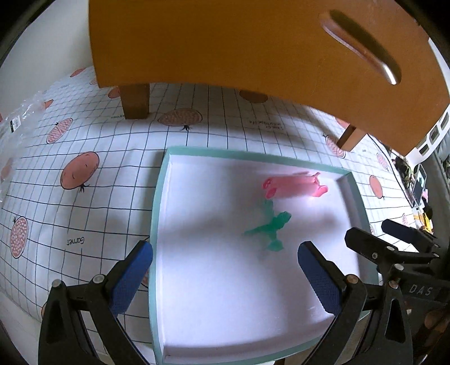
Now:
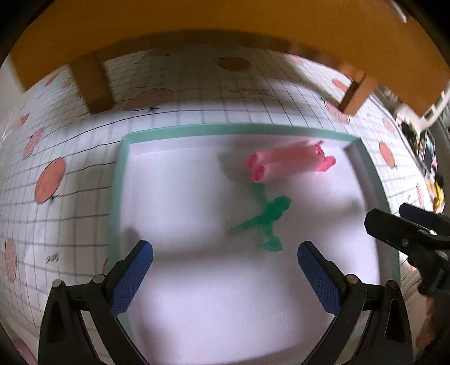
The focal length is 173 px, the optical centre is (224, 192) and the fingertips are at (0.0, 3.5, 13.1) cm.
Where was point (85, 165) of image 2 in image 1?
[121, 164]
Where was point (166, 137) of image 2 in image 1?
[199, 154]
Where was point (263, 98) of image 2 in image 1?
[275, 132]
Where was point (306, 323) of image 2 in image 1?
[293, 317]
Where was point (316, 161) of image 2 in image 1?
[312, 188]
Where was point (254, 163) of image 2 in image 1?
[267, 185]
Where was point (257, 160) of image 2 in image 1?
[269, 183]
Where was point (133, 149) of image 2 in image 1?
[170, 160]
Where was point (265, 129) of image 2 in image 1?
[275, 159]
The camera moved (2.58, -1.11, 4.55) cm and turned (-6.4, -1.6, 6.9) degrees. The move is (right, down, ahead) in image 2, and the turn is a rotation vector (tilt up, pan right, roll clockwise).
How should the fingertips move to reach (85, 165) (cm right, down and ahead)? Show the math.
Same point in image 1: (121, 164)
Lens distortion: too large to triangulate
Depth ≈ 15.1 cm
Right of the camera ≈ -16.1 cm
Down from the camera ≈ -3.1 cm
Offset = (right, down, depth) - fingertips = (-16.1, -3.1, 15.1) - (0.0, 3.5, 13.1) = (-16.1, -6.6, 2.0) cm
Between the fingers? no
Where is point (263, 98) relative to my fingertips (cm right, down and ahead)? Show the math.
Same point in image 1: (275, 132)
Lens distortion: too large to triangulate
Depth ≈ 22.3 cm
Right of the camera ≈ 5.7 cm
Down from the camera ≈ -13.8 cm
Offset = (right, down, depth) - fingertips = (5.7, -13.8, 22.3) - (0.0, 3.5, 13.1) = (5.7, -17.3, 9.2) cm
Between the fingers? no
